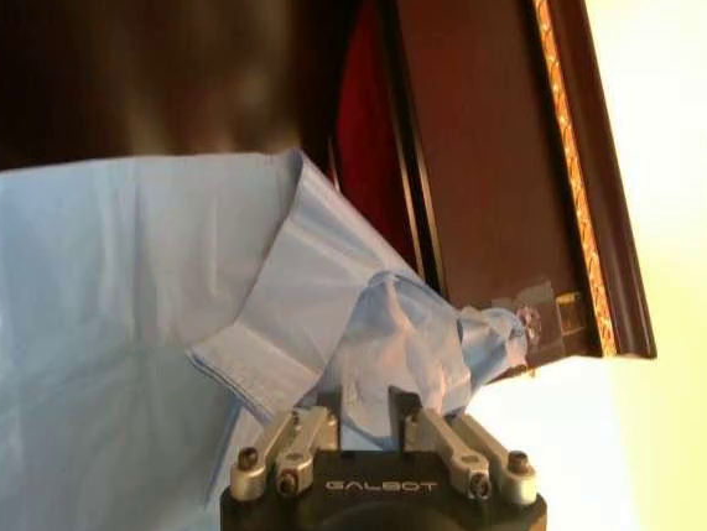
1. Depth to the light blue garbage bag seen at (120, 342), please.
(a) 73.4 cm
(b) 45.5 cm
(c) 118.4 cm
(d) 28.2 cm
(d) 28.2 cm
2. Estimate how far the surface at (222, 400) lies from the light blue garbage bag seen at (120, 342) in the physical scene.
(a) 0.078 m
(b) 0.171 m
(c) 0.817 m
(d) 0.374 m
(a) 0.078 m
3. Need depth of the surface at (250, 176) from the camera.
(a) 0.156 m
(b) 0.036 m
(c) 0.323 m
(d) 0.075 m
(c) 0.323 m
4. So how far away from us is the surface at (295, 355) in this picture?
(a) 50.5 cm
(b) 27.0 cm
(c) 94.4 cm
(b) 27.0 cm
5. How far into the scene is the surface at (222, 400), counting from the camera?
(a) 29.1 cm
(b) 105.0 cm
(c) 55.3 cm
(a) 29.1 cm
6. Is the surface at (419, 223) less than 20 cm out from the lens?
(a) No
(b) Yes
(a) No
